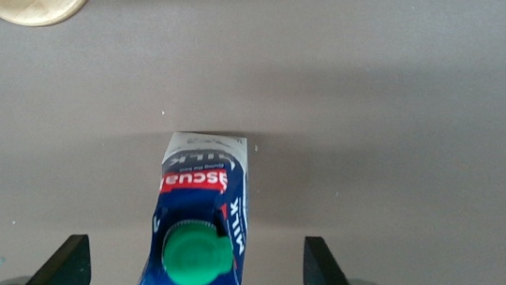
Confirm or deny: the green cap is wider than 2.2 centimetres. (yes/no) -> yes
